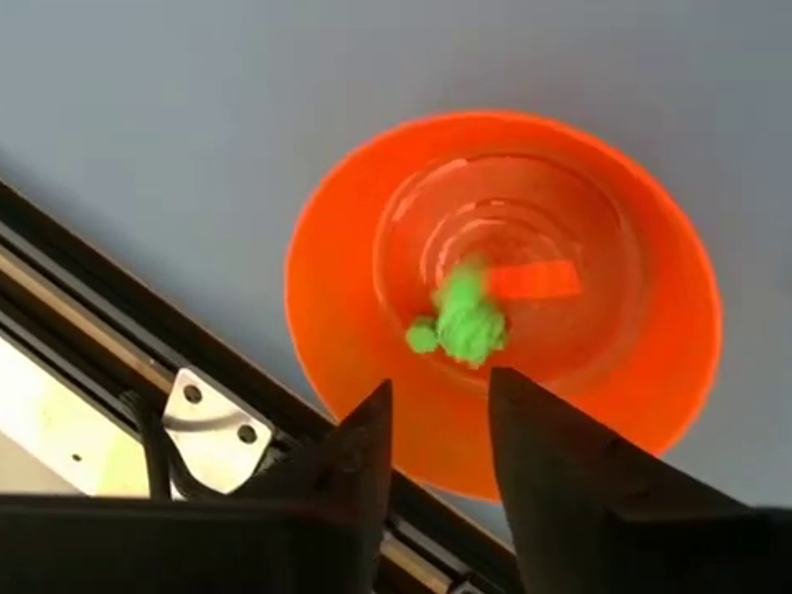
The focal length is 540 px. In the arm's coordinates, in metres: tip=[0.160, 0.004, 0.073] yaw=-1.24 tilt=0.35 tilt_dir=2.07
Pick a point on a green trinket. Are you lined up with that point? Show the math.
Green trinket: pixel (461, 322)
Spot straight below the gripper: (492, 267)
Offset right in the image ≈ -0.007 m
Offset up in the image ≈ -0.018 m
Image right, in the arm's axes = (cos(yaw), sin(yaw)) = (cos(-1.24), sin(-1.24)) = (0.325, -0.946)
Image up, in the arm's axes = (-sin(yaw), cos(yaw)) = (0.946, 0.325)
Move = offset right × image right + offset up × image up = -0.007 × (0.325, -0.946) + (-0.018) × (0.946, 0.325) = (-0.019, 0.001) m
New position = tip + move = (0.160, 0.004) + (-0.019, 0.001) = (0.141, 0.005) m
Distance to move = √((-0.019)² + 0.001²) = 0.019 m
Lined up (within 0.02 m)? 0.019 < 0.02, so yes
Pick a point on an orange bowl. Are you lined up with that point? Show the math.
Orange bowl: pixel (672, 314)
Spot straight below the gripper: (492, 267)
Offset right in the image ≈ 0.053 m
Offset up in the image ≈ -0.001 m
Image right, in the arm's axes = (cos(yaw), sin(yaw)) = (cos(-1.24), sin(-1.24)) = (0.325, -0.946)
Image up, in the arm's axes = (-sin(yaw), cos(yaw)) = (0.946, 0.325)
Move = offset right × image right + offset up × image up = 0.053 × (0.325, -0.946) + (-0.001) × (0.946, 0.325) = (0.016, -0.050) m
New position = tip + move = (0.160, 0.004) + (0.016, -0.050) = (0.176, -0.046) m
Distance to move = √(0.016² + (-0.050)²) = 0.052 m
Lined up (within 0.02 m)? 0.052 ≥ 0.02, so no
